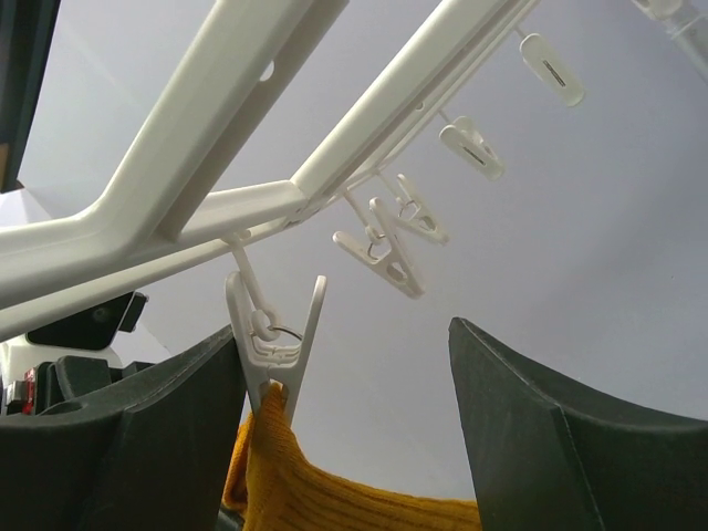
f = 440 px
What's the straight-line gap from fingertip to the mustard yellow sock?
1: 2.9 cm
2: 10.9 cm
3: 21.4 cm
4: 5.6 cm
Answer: 4: 5.6 cm
